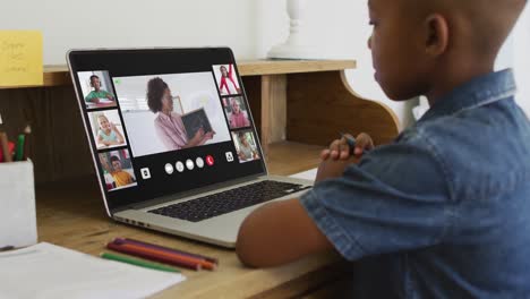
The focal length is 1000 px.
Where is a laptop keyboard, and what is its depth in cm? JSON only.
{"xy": [229, 201], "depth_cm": 150.4}
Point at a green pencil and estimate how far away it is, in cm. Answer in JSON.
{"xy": [137, 262], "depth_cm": 122.3}
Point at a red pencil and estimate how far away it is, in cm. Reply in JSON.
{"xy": [167, 249], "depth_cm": 126.8}
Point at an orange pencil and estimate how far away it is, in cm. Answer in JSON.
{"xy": [168, 255], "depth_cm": 124.5}
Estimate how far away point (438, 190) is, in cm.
114.4
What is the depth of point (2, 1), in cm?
164.5
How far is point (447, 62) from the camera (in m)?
1.241
